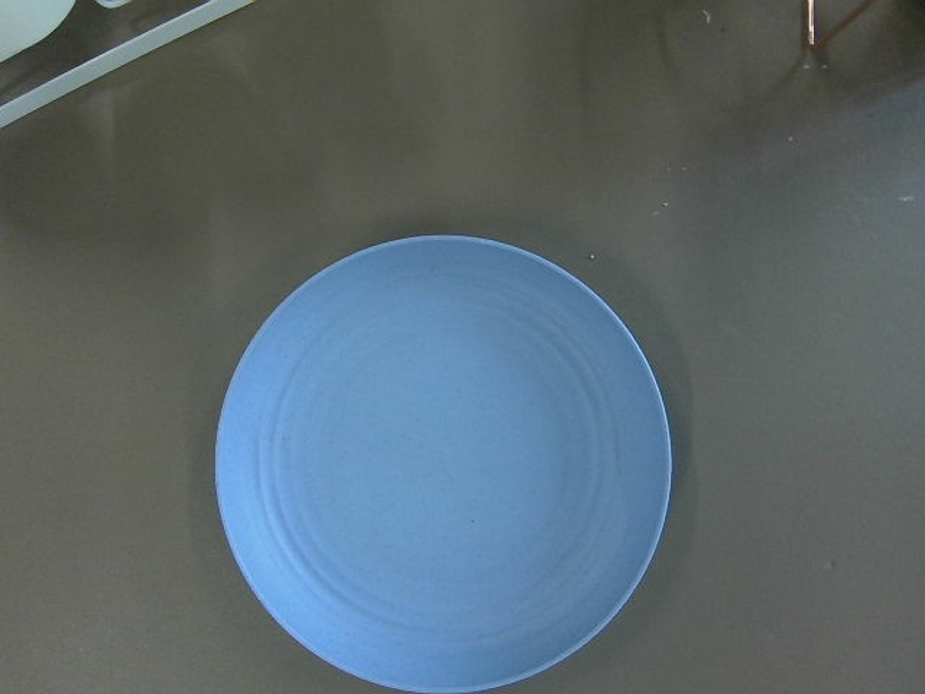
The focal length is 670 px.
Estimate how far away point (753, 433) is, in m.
0.358
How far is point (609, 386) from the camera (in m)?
0.350
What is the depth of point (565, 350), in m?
0.353
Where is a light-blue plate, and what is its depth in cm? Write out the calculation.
Pixel: (444, 454)
Opposite edges: (217, 464), (669, 464)
Size in the image = 669 - 217 = 452 px
Real size ≈ 22.8 cm
Distance = focal length * real size / size in the image = 670 * 22.8 / 452 = 33.8 cm
